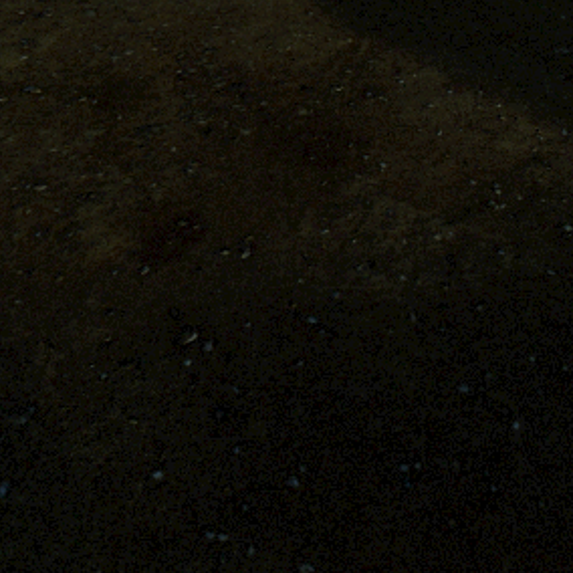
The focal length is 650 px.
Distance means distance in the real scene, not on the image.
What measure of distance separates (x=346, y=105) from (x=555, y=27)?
113 inches

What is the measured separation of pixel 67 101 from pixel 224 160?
159cm

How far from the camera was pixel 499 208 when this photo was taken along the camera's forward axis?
4363 millimetres

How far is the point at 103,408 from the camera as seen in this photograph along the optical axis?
3396 mm

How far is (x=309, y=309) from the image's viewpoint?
152 inches

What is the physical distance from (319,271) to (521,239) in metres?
1.35

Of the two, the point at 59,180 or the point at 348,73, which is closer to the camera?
the point at 59,180

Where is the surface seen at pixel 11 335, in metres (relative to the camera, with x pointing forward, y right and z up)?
(3.73, -1.49, -0.25)

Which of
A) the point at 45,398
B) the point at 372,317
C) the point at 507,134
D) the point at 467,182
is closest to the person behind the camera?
the point at 45,398

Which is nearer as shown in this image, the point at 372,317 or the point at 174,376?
the point at 174,376

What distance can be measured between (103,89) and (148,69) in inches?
18.2

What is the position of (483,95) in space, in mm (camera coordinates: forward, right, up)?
(5276, 1697, 1633)

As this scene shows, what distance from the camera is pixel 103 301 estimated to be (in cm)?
390

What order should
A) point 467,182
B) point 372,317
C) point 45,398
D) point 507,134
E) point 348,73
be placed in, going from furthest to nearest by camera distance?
point 348,73 → point 507,134 → point 467,182 → point 372,317 → point 45,398

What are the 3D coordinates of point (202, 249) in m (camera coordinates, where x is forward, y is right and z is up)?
(4.20, -0.53, 0.25)

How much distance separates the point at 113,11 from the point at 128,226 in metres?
3.29

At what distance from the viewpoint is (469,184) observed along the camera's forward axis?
15.0 ft

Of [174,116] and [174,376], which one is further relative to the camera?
[174,116]

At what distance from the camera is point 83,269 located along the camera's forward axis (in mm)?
4074

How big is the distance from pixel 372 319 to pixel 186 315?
107 cm

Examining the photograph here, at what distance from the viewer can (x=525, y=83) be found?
17.8 feet

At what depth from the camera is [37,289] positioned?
13.0 ft

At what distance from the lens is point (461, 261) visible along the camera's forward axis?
13.2 feet
